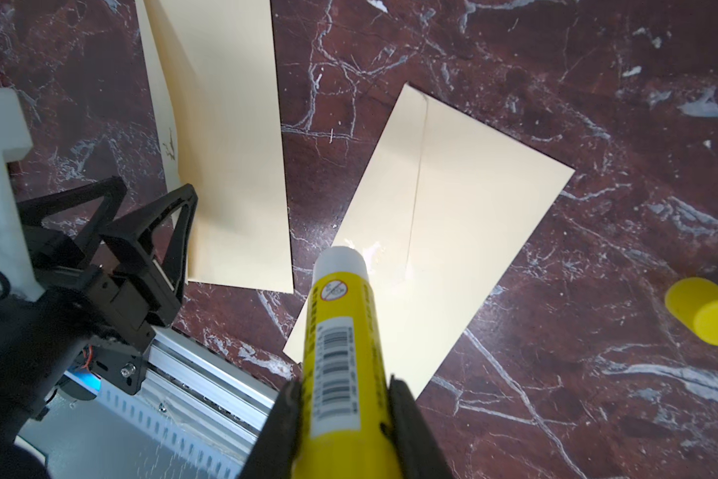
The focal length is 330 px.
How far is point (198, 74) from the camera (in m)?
0.245
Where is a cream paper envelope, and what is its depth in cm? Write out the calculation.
Location: (456, 194)
Edge pixels: (348, 208), (496, 283)
Size in the image = sqrt((496 - 348)**2 + (283 - 208)**2) = 166 px
True size ~ 11.0 cm
Depth = focal length * true size / size in the image = 330 * 11.0 / 166 = 21.9 cm
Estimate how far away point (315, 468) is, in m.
0.064
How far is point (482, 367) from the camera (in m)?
0.239
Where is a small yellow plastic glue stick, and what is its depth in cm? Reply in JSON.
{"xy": [708, 309], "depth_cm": 17.0}
